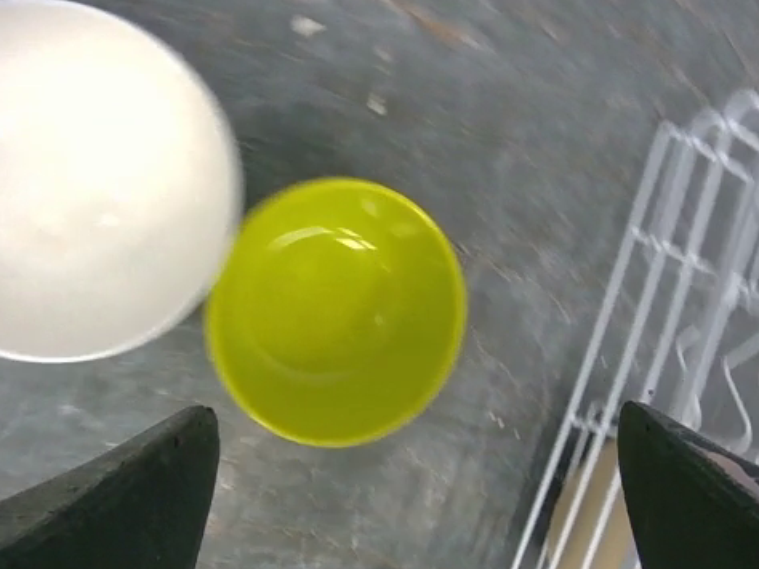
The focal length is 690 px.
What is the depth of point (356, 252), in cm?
33.0
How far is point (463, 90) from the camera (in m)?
0.353
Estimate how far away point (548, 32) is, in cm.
36.8
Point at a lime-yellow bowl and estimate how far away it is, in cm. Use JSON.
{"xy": [335, 306], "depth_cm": 33.4}
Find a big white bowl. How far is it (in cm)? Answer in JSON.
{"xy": [32, 154], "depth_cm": 24.6}
